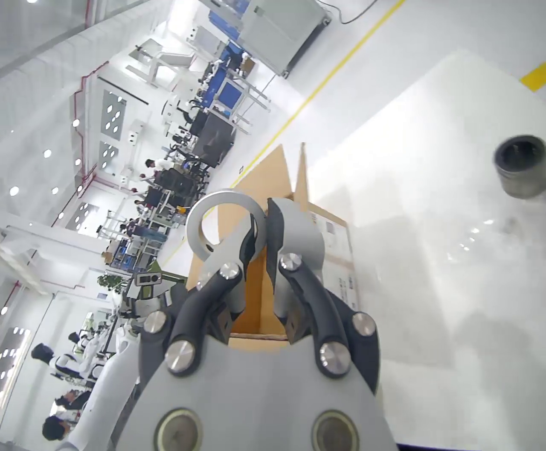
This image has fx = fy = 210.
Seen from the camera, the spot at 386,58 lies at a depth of 142 centimeters.
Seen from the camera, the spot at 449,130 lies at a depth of 32 centimeters.
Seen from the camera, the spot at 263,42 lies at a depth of 278 centimeters.
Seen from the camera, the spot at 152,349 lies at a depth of 6 centimeters.
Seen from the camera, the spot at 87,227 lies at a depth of 570 centimeters.
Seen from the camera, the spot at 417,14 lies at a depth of 127 centimeters.
